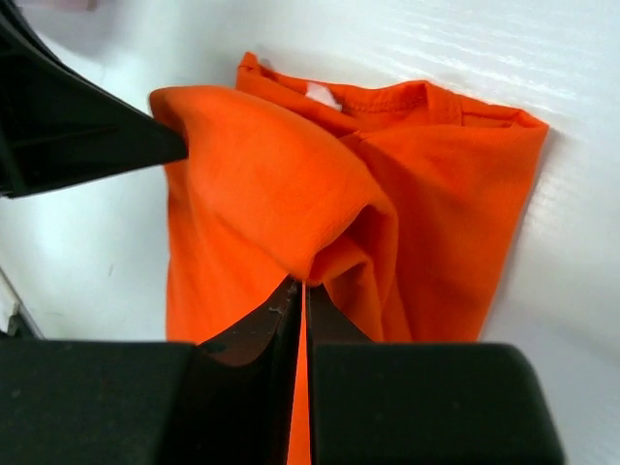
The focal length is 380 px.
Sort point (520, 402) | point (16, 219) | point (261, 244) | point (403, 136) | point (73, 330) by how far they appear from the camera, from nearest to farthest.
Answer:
point (520, 402) → point (261, 244) → point (403, 136) → point (73, 330) → point (16, 219)

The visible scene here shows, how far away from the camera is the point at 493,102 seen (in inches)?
6.73

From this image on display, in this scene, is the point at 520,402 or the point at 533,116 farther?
the point at 533,116

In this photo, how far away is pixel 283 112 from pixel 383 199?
0.063 meters

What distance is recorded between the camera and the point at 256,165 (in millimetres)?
159

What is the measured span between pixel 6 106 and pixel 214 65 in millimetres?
134

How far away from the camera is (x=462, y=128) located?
0.161 metres

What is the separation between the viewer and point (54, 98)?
18.3cm

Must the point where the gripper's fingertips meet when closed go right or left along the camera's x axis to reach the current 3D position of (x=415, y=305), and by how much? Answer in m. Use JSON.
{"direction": "right", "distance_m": 0.052}

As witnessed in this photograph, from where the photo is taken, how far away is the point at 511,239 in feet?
0.537

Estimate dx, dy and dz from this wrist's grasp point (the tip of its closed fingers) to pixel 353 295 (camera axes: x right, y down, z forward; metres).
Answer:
(0.019, 0.006, -0.003)

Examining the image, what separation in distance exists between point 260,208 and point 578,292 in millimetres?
136

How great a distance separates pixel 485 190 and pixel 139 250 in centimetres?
29.3

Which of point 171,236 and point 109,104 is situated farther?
point 171,236

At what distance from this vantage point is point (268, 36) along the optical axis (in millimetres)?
242

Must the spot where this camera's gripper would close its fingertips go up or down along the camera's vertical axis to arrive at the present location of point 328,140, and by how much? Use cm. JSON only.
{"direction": "up", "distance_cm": 5.4}

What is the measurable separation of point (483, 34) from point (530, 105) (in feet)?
0.130

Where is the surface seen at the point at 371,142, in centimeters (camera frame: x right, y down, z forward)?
(2.5, -4.1, 17.9)

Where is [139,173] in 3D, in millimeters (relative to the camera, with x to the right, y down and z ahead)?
(-157, -49, 333)

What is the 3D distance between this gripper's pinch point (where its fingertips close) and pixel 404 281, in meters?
0.059

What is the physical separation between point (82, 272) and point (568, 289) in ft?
1.427

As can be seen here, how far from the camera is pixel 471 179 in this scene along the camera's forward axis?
163 millimetres

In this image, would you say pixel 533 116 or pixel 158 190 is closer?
pixel 533 116

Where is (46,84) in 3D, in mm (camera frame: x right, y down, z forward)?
(-131, -70, 181)

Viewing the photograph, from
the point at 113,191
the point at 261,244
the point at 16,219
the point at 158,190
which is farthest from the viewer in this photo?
the point at 16,219

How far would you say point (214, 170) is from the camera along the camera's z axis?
0.180m

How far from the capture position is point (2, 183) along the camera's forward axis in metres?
0.177
